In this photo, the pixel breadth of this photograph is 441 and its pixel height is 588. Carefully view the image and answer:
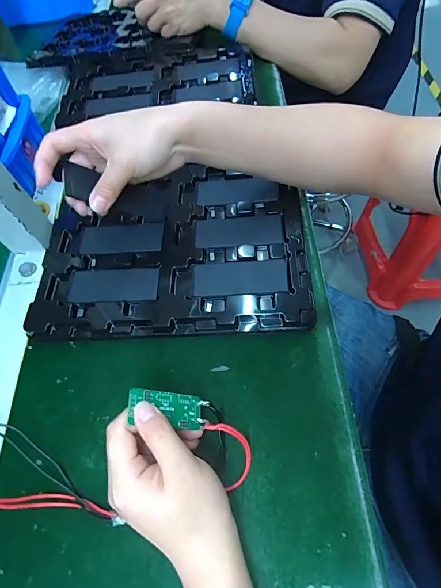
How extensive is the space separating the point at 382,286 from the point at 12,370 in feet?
3.425

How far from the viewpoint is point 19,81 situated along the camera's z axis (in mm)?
524

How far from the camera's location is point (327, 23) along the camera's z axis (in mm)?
489

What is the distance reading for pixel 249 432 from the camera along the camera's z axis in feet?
0.911

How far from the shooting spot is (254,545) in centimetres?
24.2

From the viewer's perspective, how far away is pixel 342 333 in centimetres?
53.3

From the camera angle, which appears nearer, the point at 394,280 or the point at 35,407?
the point at 35,407

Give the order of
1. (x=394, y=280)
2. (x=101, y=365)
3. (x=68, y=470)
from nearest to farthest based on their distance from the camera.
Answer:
(x=68, y=470) → (x=101, y=365) → (x=394, y=280)

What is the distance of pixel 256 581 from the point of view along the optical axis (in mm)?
232

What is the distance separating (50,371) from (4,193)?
0.578 feet

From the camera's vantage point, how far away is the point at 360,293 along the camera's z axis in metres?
1.135

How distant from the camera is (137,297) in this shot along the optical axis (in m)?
0.336

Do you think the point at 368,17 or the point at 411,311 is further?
the point at 411,311

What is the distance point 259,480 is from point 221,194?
0.293 meters

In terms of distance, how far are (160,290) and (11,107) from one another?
299 mm

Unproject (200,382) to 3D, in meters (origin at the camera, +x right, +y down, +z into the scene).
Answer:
(-0.018, 0.079, 0.302)

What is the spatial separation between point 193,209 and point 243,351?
0.173 meters

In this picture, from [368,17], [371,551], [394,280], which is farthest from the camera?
[394,280]

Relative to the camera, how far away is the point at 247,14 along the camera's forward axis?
0.481m

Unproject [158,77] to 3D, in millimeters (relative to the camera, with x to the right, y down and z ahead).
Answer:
(-90, -314, 490)

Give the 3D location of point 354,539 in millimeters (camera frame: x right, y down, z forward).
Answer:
(94, 173, 237)

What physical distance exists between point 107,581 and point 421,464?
0.268m
